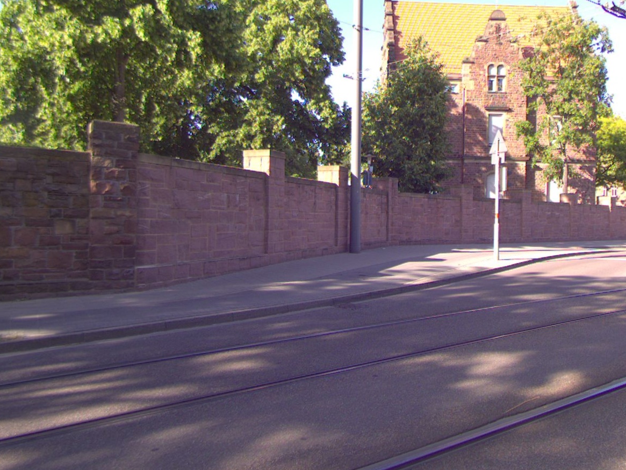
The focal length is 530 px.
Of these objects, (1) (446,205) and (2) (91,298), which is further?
(1) (446,205)

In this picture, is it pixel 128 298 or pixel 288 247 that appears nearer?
pixel 128 298

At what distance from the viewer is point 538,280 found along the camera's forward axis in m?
11.7

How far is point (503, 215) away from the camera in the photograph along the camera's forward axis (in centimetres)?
2587

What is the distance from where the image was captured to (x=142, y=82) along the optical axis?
20.7 m

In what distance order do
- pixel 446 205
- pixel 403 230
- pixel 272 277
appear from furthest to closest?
pixel 446 205
pixel 403 230
pixel 272 277

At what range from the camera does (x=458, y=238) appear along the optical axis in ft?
78.0

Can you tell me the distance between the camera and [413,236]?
22.0 meters

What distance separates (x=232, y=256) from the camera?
466 inches

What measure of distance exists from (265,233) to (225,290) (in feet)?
13.2

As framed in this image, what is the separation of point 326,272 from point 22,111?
10249mm

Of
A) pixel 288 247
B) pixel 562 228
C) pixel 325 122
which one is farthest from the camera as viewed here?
pixel 325 122

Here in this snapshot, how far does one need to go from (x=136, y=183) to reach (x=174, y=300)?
2377 mm

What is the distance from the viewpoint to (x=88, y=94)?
17.8m

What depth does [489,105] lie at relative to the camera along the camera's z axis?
4180cm

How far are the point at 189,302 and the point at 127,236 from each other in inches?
77.8

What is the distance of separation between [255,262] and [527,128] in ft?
105

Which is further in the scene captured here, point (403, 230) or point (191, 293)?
point (403, 230)

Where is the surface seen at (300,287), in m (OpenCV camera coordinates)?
(-0.21, 0.91, 9.59)

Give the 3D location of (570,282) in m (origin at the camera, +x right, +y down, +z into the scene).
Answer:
(5.71, 1.02, 11.30)

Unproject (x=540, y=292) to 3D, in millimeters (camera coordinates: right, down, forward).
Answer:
(4453, 1087, 10061)

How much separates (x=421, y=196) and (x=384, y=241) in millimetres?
3030

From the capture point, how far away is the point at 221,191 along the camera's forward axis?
37.9 feet
